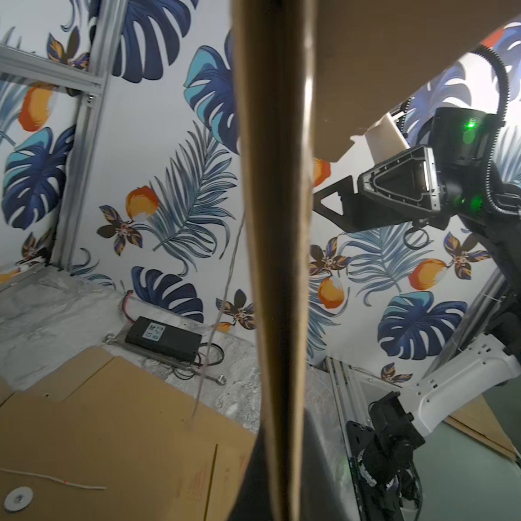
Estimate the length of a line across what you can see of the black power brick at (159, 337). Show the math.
Physical size ≈ 13.9 cm
Edge pixels: (130, 328), (198, 349)
Size in the image = √((198 - 130)² + (349 - 328)²) = 71 px
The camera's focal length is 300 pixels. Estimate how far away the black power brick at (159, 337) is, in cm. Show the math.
Distance from the camera = focal length × physical size / size in the image = 300 × 13.9 / 71 = 58.7 cm
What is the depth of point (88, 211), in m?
0.730
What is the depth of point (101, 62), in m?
0.607
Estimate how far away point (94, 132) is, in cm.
66.2
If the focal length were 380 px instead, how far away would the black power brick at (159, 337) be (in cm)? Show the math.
Distance from the camera = focal length × physical size / size in the image = 380 × 13.9 / 71 = 74.4 cm
